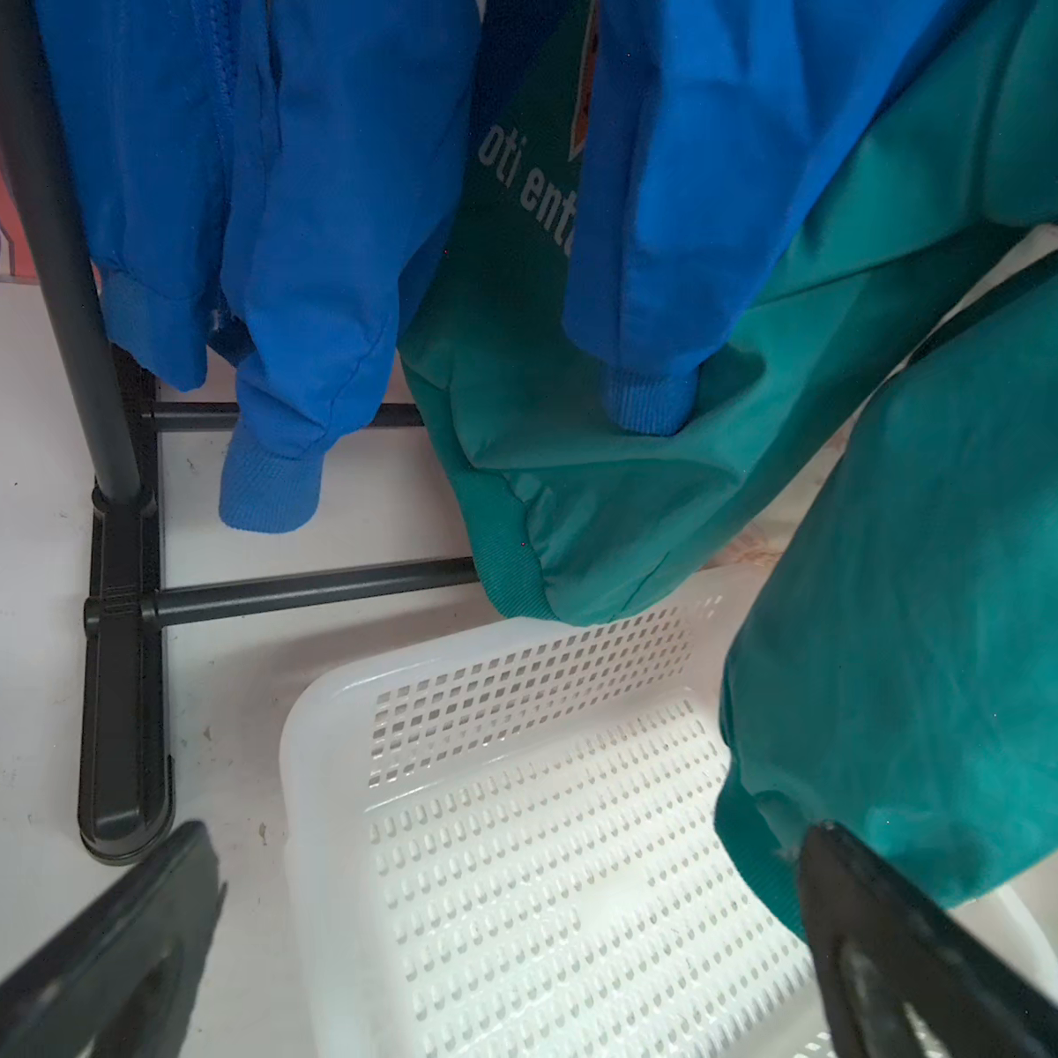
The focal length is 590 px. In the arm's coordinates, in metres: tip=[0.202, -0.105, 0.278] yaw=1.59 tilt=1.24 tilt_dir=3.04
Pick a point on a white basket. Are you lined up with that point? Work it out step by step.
White basket: pixel (523, 901)
Spot straight below the gripper: (345, 996)
Offset right in the image ~ 0.104 m
Offset up in the image ~ 0.052 m
Image right, in the arm's axes = (cos(yaw), sin(yaw)) = (cos(1.59), sin(1.59)) = (-0.019, 1.000)
Image up, in the arm's axes = (-sin(yaw), cos(yaw)) = (-1.000, -0.019)
Move = offset right * image right + offset up * image up = 0.104 * (-0.019, 1.000) + 0.052 * (-1.000, -0.019) = (-0.054, 0.103) m
Goal = tip + move = (0.202, -0.105) + (-0.054, 0.103) = (0.148, -0.002) m
Length of the move = sqrt((-0.054)**2 + 0.103**2) = 0.116 m
Lined up (within 0.02 m)? 0.116 >= 0.02, so no
